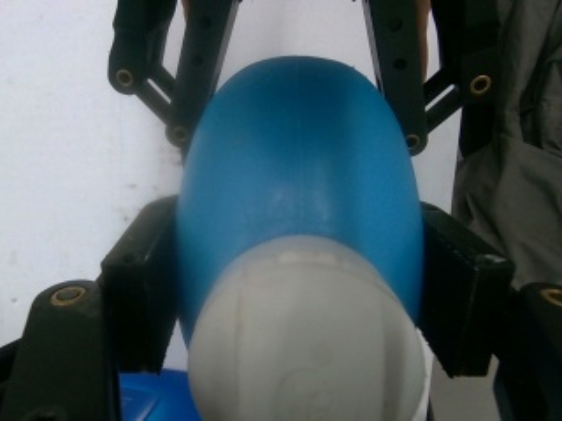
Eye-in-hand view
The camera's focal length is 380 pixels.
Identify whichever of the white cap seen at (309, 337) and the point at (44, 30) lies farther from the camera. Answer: point at (44, 30)
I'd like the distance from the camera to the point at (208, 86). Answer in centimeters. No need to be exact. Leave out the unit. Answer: 11
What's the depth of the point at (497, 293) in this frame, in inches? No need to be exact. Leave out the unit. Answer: 3
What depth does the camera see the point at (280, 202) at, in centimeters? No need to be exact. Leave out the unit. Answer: 6
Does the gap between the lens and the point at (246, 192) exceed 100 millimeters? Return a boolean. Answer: False
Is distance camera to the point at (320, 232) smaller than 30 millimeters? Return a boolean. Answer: False
